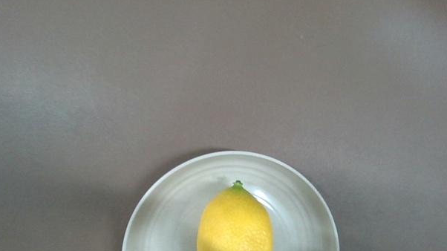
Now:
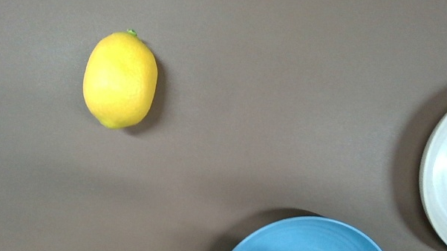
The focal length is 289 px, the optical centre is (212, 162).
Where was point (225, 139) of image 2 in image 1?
out of view
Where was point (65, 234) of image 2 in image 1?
out of view
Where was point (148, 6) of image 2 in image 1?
out of view
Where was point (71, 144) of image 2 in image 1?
out of view
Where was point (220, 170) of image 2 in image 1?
out of view
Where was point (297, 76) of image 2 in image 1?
out of view
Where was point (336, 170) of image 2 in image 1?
out of view
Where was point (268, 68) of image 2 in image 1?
out of view
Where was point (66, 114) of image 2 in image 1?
out of view
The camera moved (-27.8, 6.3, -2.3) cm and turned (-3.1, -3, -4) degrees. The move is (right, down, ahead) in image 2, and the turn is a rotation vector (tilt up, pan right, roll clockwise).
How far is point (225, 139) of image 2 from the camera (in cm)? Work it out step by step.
Same point in image 1: out of view, so can't triangulate
Estimated depth ~ 30.3 cm
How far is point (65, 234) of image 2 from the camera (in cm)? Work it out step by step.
Same point in image 1: out of view, so can't triangulate
Estimated depth ~ 31.2 cm
